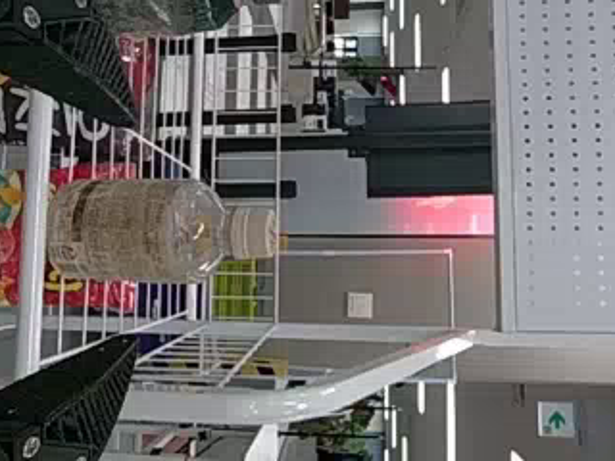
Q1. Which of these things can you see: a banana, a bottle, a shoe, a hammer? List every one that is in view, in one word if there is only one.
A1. Bottle

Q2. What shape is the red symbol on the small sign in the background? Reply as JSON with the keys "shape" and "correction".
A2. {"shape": "arrow", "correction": "The symbol is green, not red."}

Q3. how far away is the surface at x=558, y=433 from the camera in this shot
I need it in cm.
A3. approx. 273 centimetres

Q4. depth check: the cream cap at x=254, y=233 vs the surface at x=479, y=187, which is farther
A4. the surface at x=479, y=187

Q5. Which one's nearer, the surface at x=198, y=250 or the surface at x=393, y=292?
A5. the surface at x=198, y=250

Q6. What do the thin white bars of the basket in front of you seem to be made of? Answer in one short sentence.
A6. They seem to be made of white-coated metal wire.

